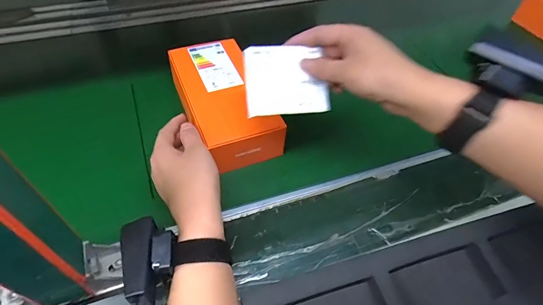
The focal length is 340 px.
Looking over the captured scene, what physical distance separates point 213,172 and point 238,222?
0.243ft

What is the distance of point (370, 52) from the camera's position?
0.330 metres

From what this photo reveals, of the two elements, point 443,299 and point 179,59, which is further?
point 179,59

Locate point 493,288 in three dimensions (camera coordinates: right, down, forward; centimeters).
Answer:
(22.0, 13.5, 33.8)

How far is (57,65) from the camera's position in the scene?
123.4 centimetres

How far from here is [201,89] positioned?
431mm

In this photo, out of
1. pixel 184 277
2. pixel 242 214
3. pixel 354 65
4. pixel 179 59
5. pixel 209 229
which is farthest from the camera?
pixel 179 59

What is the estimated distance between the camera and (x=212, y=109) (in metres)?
0.415

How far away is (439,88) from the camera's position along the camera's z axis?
294 mm

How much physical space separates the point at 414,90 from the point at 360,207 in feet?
0.503

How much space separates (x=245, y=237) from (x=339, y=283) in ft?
0.358

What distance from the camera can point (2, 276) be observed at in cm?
24.2

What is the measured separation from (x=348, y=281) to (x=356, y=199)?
11.4 centimetres

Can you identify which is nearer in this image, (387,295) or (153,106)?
(387,295)

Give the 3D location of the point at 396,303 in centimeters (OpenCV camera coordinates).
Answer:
(11.1, 13.5, 30.5)

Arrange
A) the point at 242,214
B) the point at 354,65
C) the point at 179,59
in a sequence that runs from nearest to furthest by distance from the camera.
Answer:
1. the point at 354,65
2. the point at 242,214
3. the point at 179,59

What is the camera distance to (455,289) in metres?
0.336

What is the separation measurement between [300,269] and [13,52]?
1.269 meters

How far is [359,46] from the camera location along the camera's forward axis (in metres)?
0.335

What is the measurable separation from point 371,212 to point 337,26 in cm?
21.0

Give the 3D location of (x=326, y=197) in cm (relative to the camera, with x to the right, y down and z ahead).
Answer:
(6.5, 5.3, 40.1)

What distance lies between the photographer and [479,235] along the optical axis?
0.347 m
